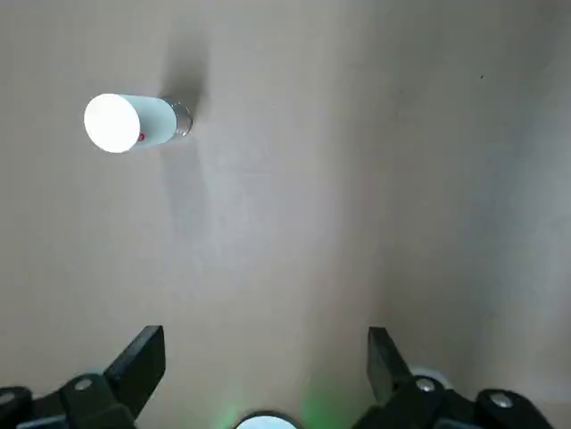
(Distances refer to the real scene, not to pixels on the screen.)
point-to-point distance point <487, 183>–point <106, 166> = 604 millimeters
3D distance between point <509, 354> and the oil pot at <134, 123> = 717 millimeters
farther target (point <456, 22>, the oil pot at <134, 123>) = Point <456, 22>
